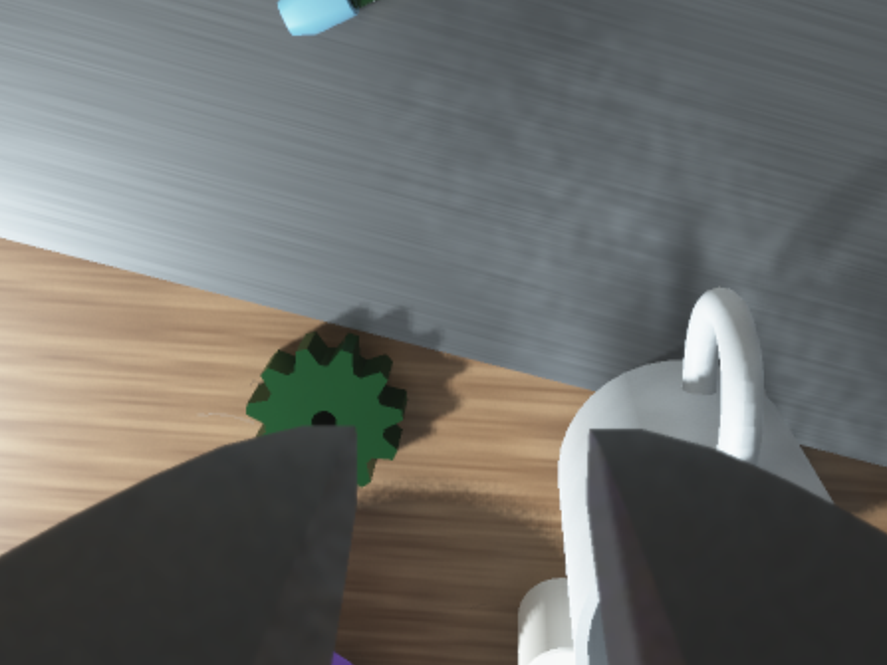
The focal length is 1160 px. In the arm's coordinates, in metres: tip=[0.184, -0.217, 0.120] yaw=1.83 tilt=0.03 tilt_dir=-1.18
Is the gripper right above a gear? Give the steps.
Gear: pixel (336, 392)
Going straight down, the gripper lands at: (495, 157)
Offset right in the picture ≈ -0.046 m
Offset up in the picture ≈ -0.069 m
Picture right, in the arm's axes = (cos(yaw), sin(yaw)) = (cos(1.83), sin(1.83)) = (-0.256, 0.967)
Picture up, in the arm's axes = (-sin(yaw), cos(yaw)) = (-0.967, -0.256)
Move = offset right × picture right + offset up × picture up = -0.046 × (-0.256, 0.967) + (-0.069) × (-0.967, -0.256) = (0.078, -0.027) m
Target = tip + move = (0.184, -0.217) + (0.078, -0.027) = (0.262, -0.244) m
Length of the move = √(0.078² + (-0.027)²) = 0.083 m
Lined up (within 0.02 m)? 0.083 ≥ 0.02, so no
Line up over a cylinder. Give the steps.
Cylinder: pixel (550, 660)
Going straight down, the gripper lands at: (495, 157)
Offset right in the picture ≈ 0.019 m
Offset up in the picture ≈ -0.143 m
Picture right, in the arm's axes = (cos(yaw), sin(yaw)) = (cos(1.83), sin(1.83)) = (-0.256, 0.967)
Picture up, in the arm's axes = (-sin(yaw), cos(yaw)) = (-0.967, -0.256)
Move = offset right × picture right + offset up × picture up = 0.019 × (-0.256, 0.967) + (-0.143) × (-0.967, -0.256) = (0.133, 0.055) m
Target = tip + move = (0.184, -0.217) + (0.133, 0.055) = (0.317, -0.162) m
Length of the move = √(0.133² + 0.055²) = 0.144 m
Already lined up (within 0.02 m)? 0.144 ≥ 0.02, so no
